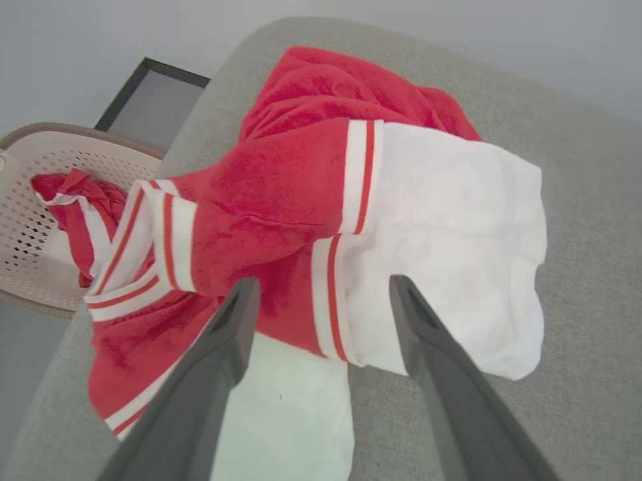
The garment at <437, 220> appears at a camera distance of 17 centimetres.
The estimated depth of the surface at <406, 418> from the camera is 19 centimetres.
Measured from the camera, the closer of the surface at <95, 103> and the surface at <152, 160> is the surface at <152, 160>.
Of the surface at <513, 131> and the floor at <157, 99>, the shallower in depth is the surface at <513, 131>.
